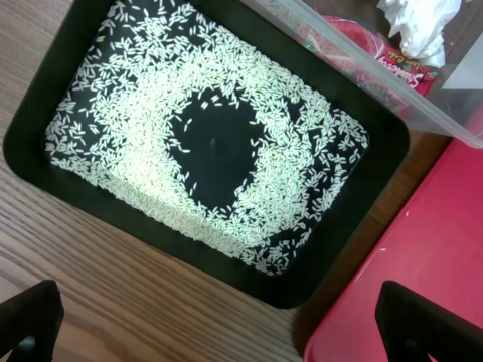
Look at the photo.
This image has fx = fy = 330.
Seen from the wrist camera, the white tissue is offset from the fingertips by 151mm right.
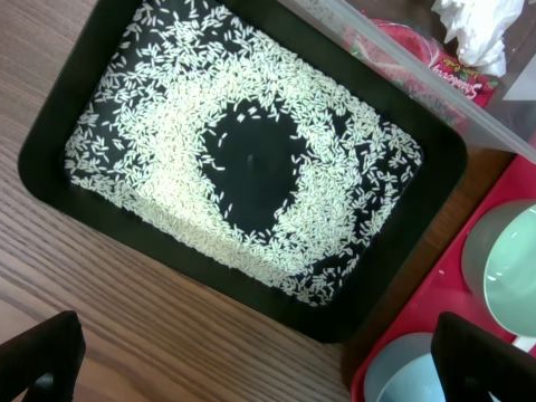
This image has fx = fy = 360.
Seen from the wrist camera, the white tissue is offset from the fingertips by 150mm right.
